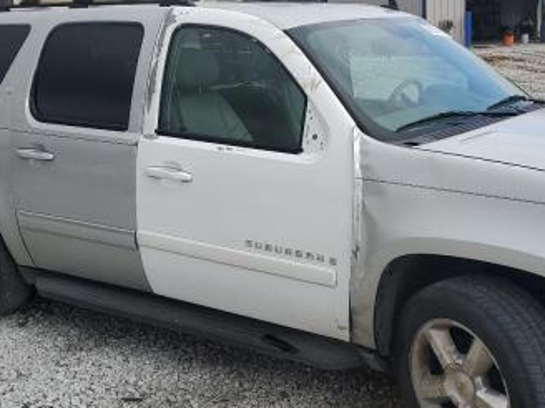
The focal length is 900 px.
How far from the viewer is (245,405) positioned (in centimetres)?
414

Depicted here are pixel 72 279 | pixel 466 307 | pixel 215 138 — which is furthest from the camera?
pixel 72 279

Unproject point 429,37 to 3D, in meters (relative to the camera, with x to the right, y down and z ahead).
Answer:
(0.80, -0.84, 4.56)

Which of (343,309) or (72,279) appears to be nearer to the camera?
(343,309)

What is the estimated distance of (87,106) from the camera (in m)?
4.51

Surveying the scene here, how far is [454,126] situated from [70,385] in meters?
2.26

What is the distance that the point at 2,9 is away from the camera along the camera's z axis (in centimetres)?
531

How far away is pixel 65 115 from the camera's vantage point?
461 cm

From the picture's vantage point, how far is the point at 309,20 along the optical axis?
407cm

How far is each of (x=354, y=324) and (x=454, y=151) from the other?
2.67 ft

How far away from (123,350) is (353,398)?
4.52ft

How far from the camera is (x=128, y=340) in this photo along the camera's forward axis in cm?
502

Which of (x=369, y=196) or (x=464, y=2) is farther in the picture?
(x=464, y=2)

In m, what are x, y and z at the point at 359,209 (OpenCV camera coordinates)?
(0.34, 0.02, 3.47)

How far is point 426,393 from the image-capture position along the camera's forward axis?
3416 mm

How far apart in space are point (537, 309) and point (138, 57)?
2245 mm

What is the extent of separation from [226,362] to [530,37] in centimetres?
3136

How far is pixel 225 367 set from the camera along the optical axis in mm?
4574

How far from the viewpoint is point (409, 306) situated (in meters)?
3.38

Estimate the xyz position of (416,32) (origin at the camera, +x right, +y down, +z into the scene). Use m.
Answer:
(0.73, -0.87, 4.54)

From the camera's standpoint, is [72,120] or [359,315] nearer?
[359,315]

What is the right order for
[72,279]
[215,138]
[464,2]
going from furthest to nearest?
[464,2] > [72,279] > [215,138]

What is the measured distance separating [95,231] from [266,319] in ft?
3.55
